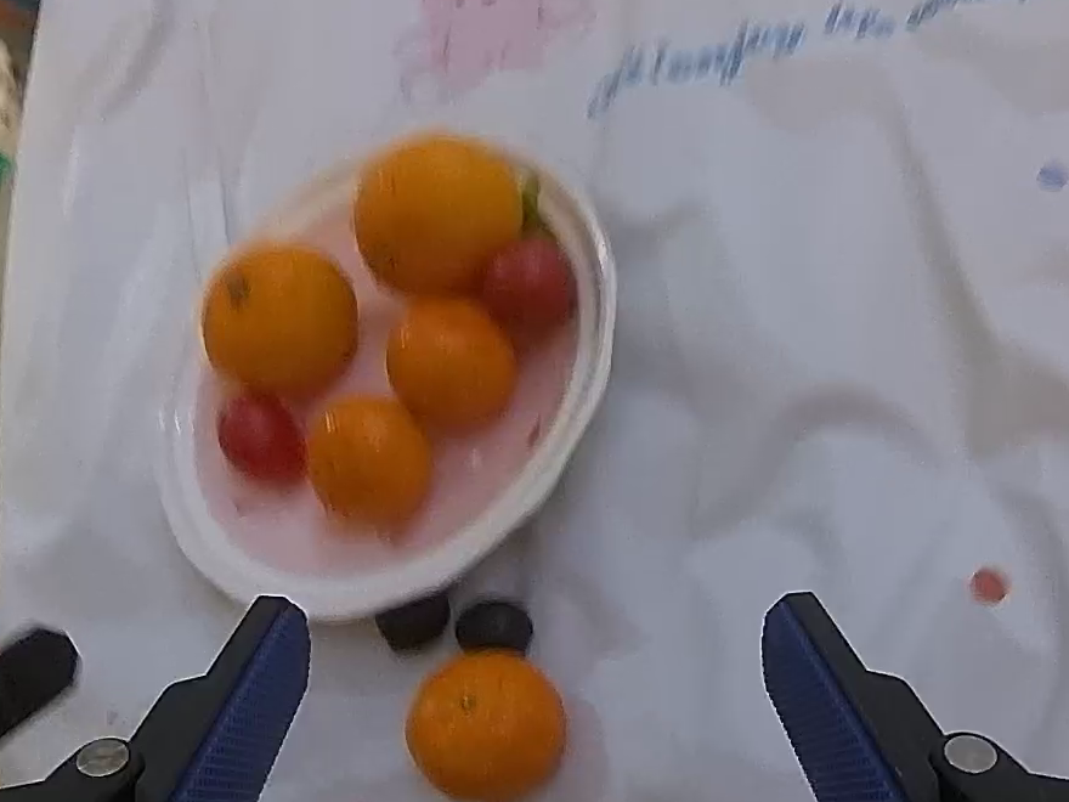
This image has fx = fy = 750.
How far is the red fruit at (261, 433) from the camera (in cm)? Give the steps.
Physical size ≈ 3.3 cm
Edge pixels: (261, 394), (261, 483)
Apparent size = 483 - 394 = 89 px
Distance = focal length · physical size / apparent size = 750 · 3.3 / 89 = 27.8 cm
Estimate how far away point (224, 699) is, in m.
0.086
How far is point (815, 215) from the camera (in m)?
0.226
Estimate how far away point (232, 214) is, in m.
0.350
